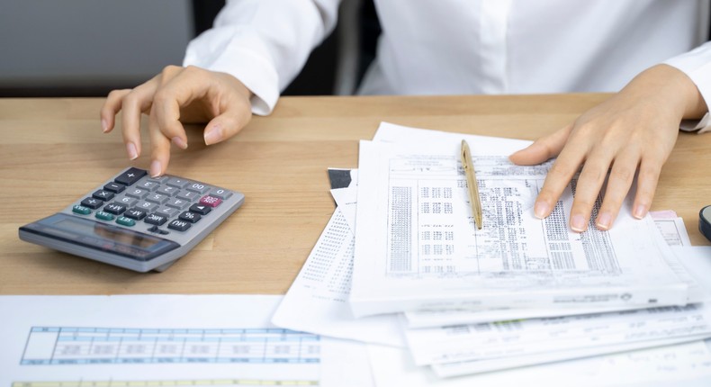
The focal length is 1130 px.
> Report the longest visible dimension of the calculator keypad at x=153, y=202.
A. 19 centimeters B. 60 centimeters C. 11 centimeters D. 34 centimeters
C
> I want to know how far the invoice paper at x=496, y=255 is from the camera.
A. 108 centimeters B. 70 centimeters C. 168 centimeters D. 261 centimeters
B
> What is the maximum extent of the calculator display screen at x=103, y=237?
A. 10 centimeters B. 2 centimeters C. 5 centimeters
A
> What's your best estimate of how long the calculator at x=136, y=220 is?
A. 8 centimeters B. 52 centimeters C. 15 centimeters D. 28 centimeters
C
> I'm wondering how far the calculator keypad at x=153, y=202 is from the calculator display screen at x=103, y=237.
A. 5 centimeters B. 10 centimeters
A
